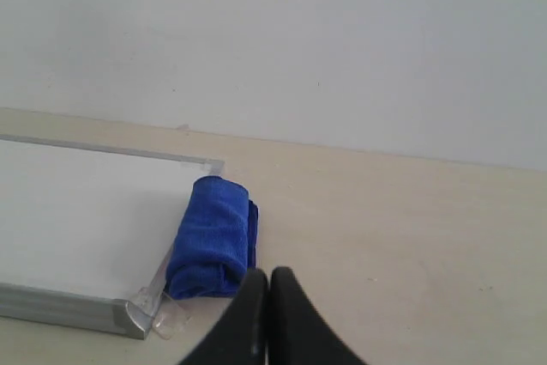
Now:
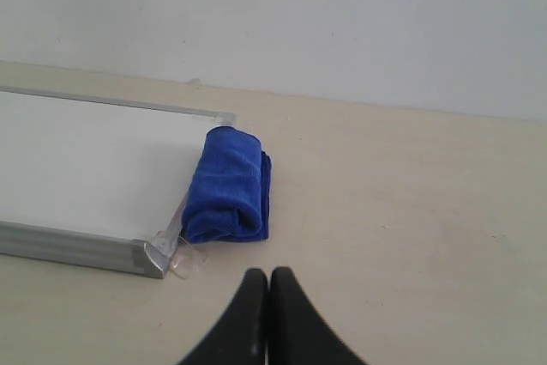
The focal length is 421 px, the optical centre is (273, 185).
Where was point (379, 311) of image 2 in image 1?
out of view
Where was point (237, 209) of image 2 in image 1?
[222, 263]
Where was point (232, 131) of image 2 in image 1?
[220, 181]
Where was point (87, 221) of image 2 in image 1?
[68, 276]
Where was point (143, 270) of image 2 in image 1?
[124, 331]
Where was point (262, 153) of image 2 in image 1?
[250, 202]
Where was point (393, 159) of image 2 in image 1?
[380, 208]
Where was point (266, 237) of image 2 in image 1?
hidden
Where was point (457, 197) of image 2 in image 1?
[443, 247]
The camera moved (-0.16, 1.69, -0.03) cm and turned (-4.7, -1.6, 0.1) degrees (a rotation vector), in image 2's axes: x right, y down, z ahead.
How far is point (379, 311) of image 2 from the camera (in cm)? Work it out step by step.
Match in image 1: out of view, so can't triangulate
Depth by eye: about 33.6 cm
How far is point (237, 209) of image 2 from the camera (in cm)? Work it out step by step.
Match in image 1: (222, 263)
Lens distortion: small
With the camera's turn undone = (222, 263) rotated by (4.7, 1.6, -0.1) degrees = (235, 228)
Disparity in y = 228 - 209 = 19 px
Pixels from centre = 228 - 185 = 43 px
Depth = (focal length * move down - pixels from centre * move ahead) / disparity = (421 * 1.69 - 43 * (-0.03)) / 19 = (711.49 - (-1.29)) / 19 = 712.78 / 19 = 37.5 cm
